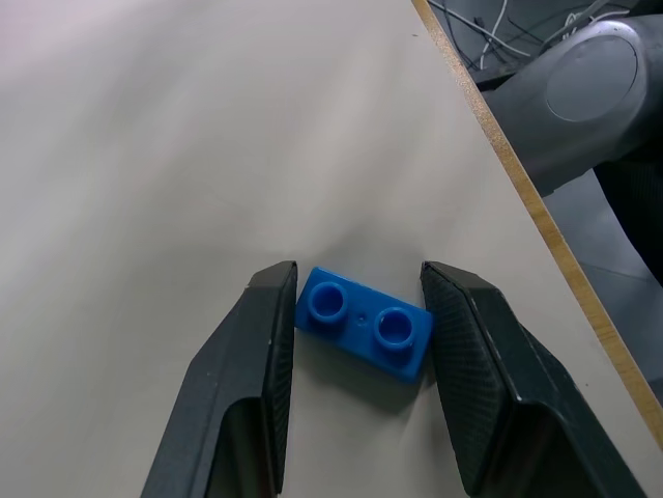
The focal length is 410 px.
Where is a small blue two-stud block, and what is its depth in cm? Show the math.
Pixel: (364, 333)
Edges: (299, 299), (425, 350)
Size in pixels = √((425 - 299)² + (350 - 299)²) = 136 px
Actual size ≈ 3.1 cm
Distance = focal length · actual size / size in pixels = 410 · 3.1 / 136 = 9.3 cm
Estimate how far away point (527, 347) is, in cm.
7.3
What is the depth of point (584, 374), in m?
0.09
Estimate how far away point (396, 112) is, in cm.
12.6
